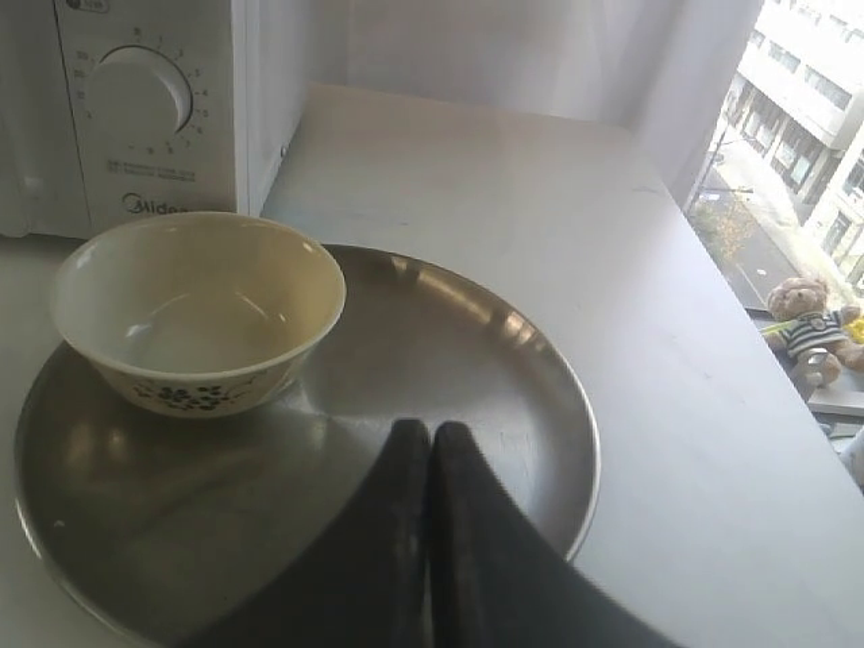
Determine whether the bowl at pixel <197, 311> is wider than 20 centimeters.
No
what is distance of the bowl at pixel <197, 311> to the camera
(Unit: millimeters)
374 millimeters or so.
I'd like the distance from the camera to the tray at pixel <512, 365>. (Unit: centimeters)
The depth is 37.9 centimeters.
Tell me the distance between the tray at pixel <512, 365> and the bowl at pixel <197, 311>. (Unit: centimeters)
Estimated: 18.0 centimeters.
